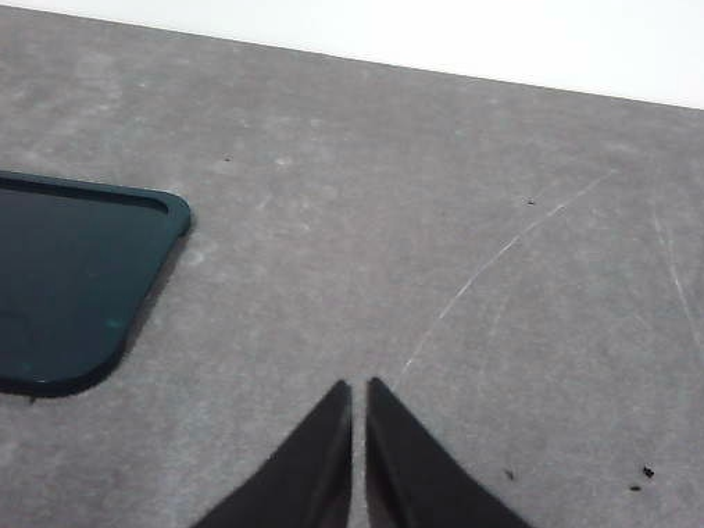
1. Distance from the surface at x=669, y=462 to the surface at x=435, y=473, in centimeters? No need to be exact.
23 centimeters
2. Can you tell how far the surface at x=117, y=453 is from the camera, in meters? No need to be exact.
0.24 meters
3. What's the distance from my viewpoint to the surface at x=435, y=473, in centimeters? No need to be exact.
9 centimeters
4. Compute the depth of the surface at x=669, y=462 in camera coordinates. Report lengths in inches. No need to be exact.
11 inches
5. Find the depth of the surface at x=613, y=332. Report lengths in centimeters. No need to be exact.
34 centimeters
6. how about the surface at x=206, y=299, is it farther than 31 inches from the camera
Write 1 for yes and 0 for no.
0
